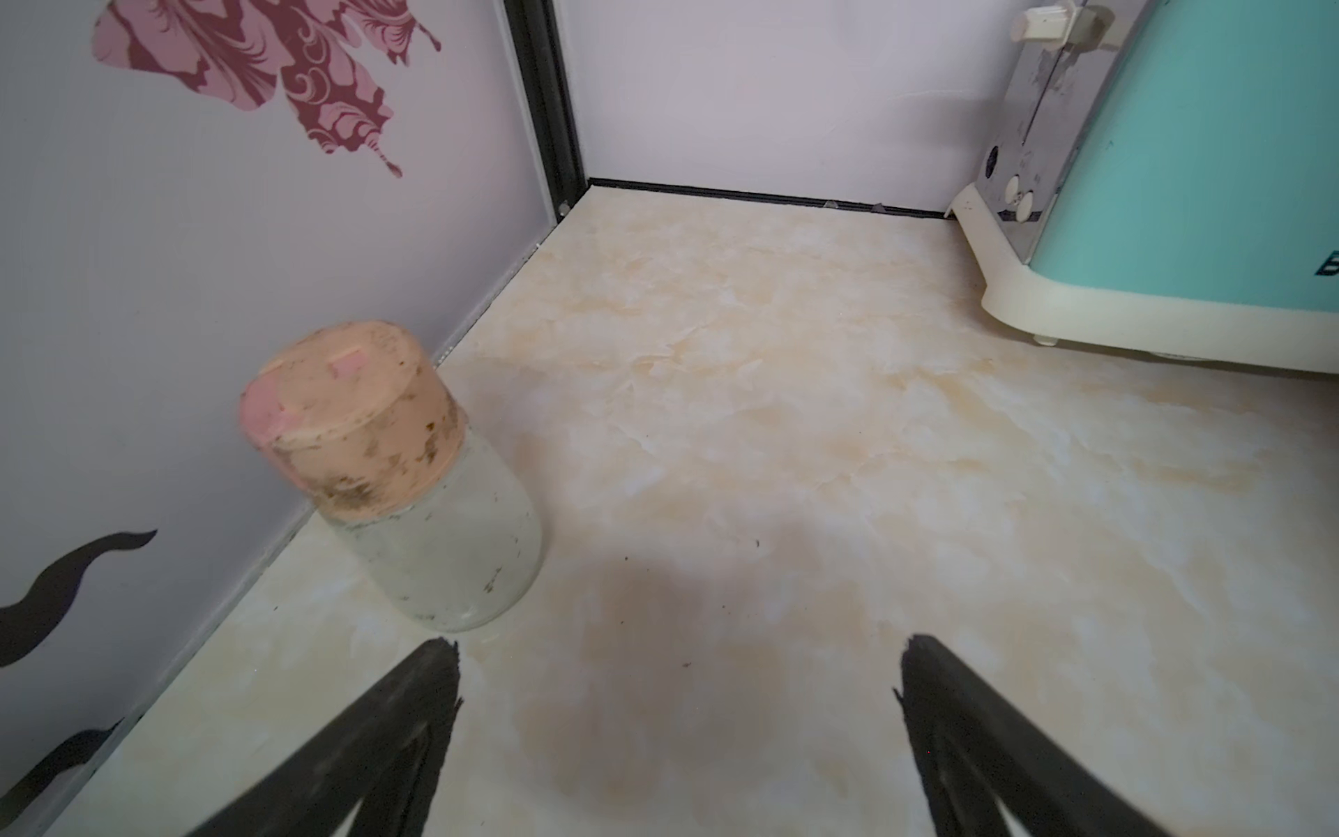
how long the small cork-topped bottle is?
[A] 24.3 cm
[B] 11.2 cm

B

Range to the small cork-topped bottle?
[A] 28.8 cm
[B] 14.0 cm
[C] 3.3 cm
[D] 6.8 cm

B

